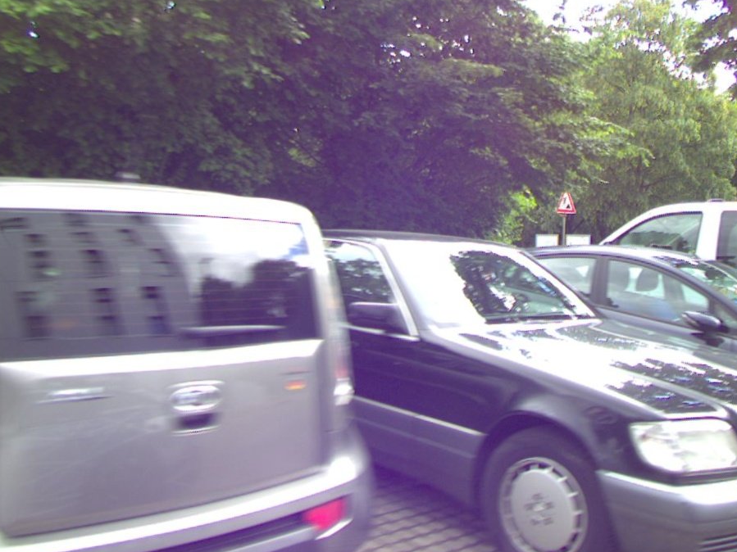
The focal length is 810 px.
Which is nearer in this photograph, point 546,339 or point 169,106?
point 546,339

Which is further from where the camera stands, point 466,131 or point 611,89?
point 611,89

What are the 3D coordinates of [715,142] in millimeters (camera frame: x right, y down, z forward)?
(19131, -7132, 44698)

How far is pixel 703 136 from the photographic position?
4473 cm

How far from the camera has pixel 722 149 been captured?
4408 centimetres

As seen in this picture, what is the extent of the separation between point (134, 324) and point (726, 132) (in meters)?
47.9

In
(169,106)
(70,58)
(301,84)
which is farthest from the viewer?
(301,84)

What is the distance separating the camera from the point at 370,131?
12.6 metres

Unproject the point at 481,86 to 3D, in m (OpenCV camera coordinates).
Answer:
(1.89, -3.06, 13.52)

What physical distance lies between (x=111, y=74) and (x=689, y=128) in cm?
3827

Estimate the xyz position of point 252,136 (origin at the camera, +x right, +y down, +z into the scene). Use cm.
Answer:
(-167, -194, 1172)

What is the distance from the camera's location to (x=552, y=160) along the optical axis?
13.8 m

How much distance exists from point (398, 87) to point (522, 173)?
149 inches

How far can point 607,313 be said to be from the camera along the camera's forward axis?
5.33 meters

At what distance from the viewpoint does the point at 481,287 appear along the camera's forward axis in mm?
5989

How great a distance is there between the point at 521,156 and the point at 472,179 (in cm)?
207

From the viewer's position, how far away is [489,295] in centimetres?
604

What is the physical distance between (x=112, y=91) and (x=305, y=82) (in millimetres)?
2778

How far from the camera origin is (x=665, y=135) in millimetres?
42730

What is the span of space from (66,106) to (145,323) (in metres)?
7.66

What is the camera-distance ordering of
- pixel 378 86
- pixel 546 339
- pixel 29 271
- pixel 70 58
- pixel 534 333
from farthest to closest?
pixel 378 86 > pixel 70 58 > pixel 534 333 > pixel 546 339 > pixel 29 271

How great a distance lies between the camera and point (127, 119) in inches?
436

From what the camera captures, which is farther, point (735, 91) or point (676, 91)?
point (676, 91)
